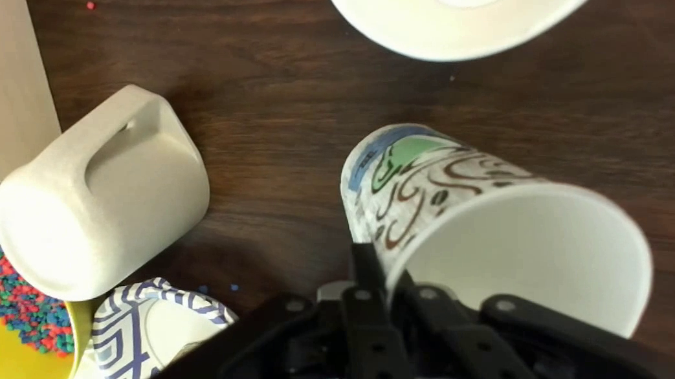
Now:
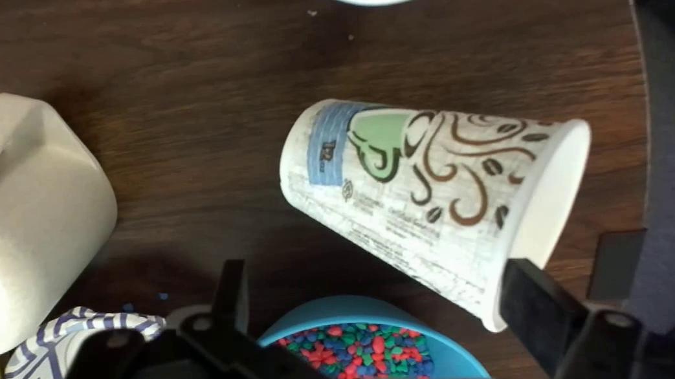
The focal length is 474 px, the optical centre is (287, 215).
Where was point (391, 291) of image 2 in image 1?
hidden
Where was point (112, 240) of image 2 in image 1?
[200, 226]
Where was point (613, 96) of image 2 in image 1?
out of view
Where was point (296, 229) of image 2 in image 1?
hidden
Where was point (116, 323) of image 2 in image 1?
[184, 300]
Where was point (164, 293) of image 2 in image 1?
[234, 285]
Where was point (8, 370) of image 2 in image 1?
[96, 315]
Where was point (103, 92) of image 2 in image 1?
[215, 95]
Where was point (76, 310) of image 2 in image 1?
[157, 280]
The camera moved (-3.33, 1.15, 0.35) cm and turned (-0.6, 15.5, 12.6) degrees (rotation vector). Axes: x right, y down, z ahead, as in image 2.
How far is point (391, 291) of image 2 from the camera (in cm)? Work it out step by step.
Same point in image 1: hidden, so can't triangulate
Estimated depth: about 31.1 cm
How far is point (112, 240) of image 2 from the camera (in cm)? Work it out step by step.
Same point in image 1: (200, 226)
Lens distortion: small
Without the rotation = (200, 226) rotated by (0.6, -15.5, -12.6) degrees = (63, 257)
Shift in x = 63 - 112 = -49 px
Pixels from centre = 63 - 287 = -224 px
Depth = (focal length * move right - pixels from centre * move ahead) / shift = (474 * (-3.33) - (-224) * 0.35) / (-49) = (-1578.42 - (-78.4)) / (-49) = -1500.02 / (-49) = 30.6 cm
